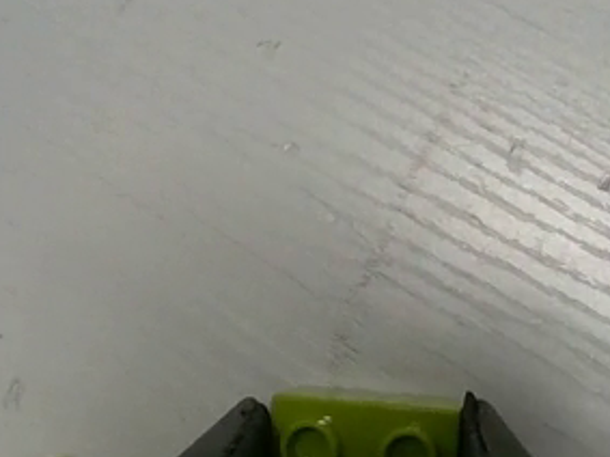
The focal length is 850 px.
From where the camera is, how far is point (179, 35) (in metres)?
0.17

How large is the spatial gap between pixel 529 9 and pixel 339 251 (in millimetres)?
56

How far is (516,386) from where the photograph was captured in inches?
5.77

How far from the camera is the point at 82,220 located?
17.0 centimetres

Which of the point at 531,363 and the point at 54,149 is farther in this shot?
the point at 54,149

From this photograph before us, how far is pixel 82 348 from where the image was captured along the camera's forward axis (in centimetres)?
16.7

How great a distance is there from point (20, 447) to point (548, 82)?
0.12m

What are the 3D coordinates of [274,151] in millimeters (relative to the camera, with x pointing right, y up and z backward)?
(-5, 14, -162)

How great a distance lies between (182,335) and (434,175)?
0.06 meters

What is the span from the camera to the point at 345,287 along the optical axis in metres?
0.16

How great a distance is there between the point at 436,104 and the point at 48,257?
0.08m

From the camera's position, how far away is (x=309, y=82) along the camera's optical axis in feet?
0.53

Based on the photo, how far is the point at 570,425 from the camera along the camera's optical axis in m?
0.14

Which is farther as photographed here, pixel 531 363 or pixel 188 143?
pixel 188 143

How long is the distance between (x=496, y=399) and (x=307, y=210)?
49 mm

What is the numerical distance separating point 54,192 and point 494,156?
85 mm

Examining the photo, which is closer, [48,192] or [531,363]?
[531,363]

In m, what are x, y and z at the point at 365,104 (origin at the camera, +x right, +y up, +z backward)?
(0.011, 0.023, -0.159)

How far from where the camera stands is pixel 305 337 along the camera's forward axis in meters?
0.16

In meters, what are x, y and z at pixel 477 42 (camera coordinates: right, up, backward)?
(0.032, 0.034, -0.156)

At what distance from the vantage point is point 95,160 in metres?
0.17
